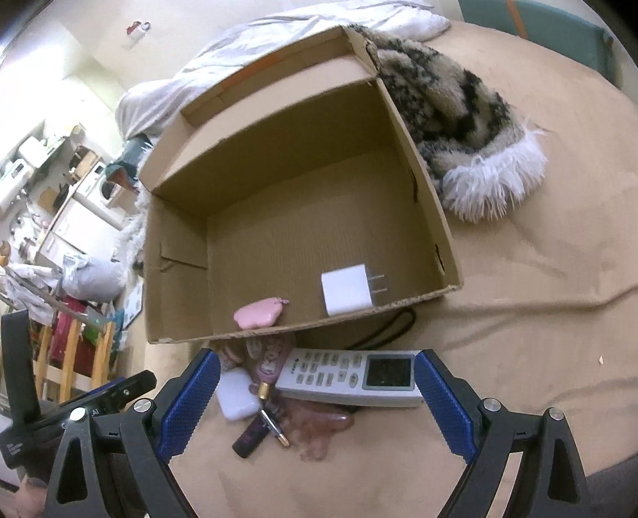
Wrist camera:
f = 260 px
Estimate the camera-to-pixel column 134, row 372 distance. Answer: around 1050 millimetres
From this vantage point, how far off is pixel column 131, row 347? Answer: around 1170 millimetres
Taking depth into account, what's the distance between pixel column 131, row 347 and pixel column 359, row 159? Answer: around 1601 millimetres
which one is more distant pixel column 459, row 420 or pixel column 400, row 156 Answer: pixel column 400, row 156
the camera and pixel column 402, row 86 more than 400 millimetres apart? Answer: no
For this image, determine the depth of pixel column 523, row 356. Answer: around 149 millimetres
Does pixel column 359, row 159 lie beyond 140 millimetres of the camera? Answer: yes
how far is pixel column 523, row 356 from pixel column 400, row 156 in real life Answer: around 219 millimetres
